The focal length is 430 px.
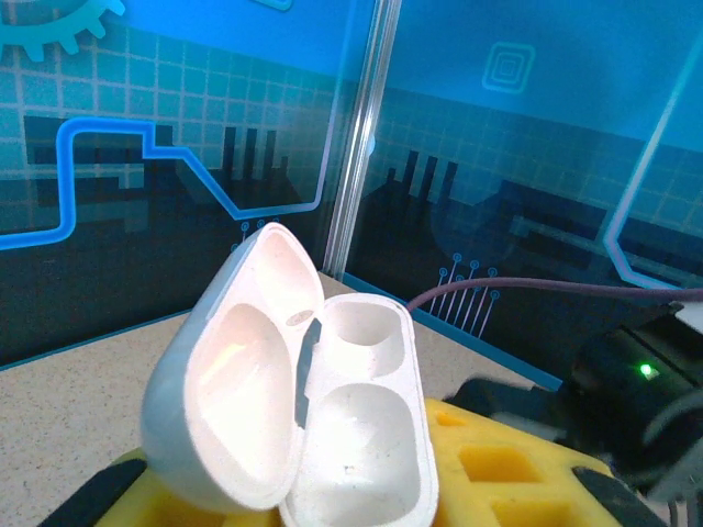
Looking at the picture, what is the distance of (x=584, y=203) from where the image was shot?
68.0cm

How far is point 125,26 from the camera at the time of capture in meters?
0.499

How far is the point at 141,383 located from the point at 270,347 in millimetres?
543

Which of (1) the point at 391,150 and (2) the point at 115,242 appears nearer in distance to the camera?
(2) the point at 115,242

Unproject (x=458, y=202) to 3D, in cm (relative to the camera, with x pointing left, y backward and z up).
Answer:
(-20.3, -80.8, 11.4)

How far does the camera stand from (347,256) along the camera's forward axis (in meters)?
0.991

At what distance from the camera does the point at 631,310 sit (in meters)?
0.668

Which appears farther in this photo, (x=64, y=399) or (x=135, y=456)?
(x=64, y=399)

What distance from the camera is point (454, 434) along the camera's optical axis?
2.78 inches

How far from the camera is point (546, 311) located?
0.746m

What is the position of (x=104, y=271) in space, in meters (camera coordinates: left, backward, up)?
(0.344, -0.592, -0.012)

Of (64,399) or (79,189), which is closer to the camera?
(64,399)

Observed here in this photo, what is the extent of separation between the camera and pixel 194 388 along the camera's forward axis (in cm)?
4.6

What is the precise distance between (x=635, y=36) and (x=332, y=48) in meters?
0.473

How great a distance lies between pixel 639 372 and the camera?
0.768 ft

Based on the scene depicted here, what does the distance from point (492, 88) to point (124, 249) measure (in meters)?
0.645

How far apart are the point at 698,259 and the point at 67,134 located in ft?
2.785

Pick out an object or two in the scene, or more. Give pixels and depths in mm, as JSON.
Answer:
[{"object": "white case", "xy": [363, 440], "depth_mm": 65}]
